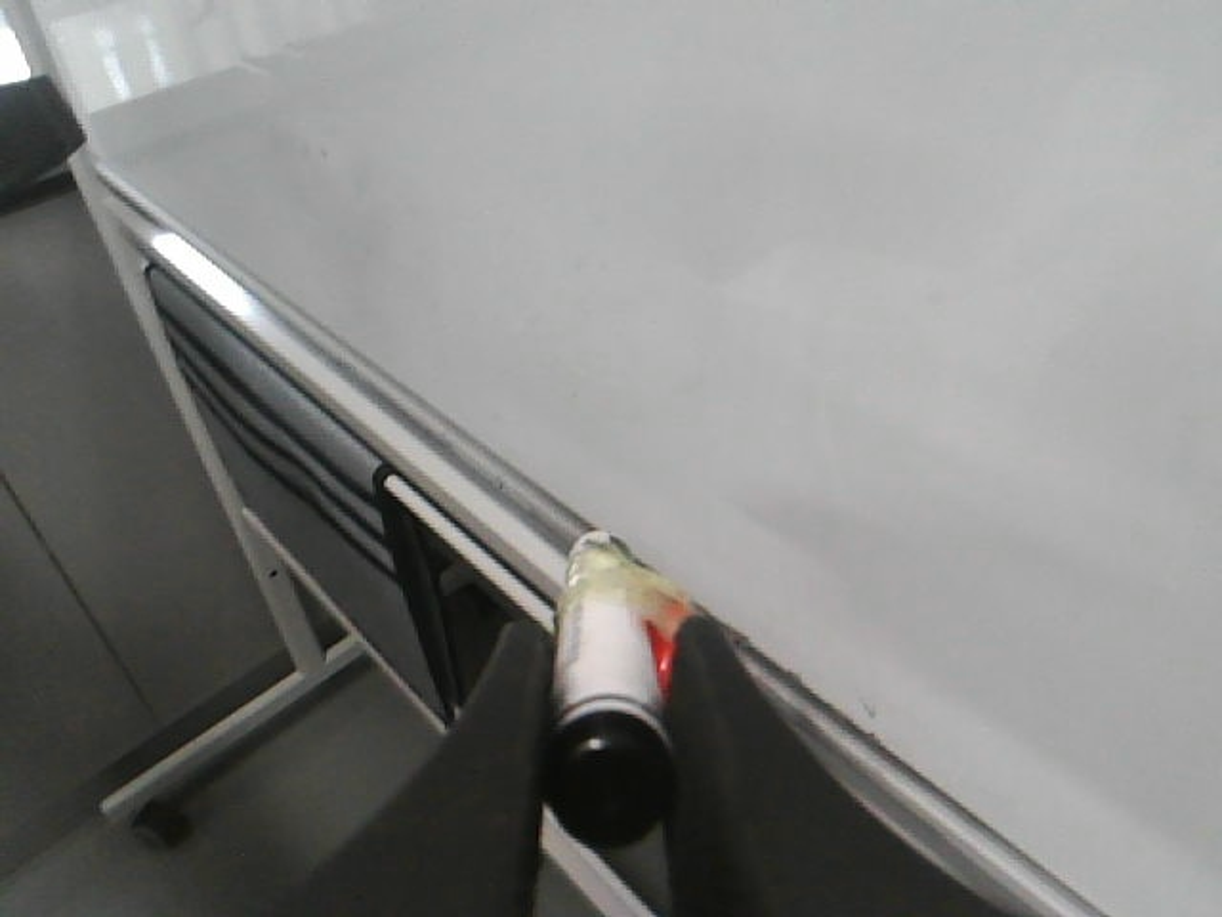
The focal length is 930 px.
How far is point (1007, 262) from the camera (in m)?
0.192
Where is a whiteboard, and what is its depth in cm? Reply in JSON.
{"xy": [829, 295], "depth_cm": 23.2}
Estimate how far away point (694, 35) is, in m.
0.224
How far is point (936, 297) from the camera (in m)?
0.209
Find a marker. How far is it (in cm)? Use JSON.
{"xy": [608, 753], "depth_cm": 8.8}
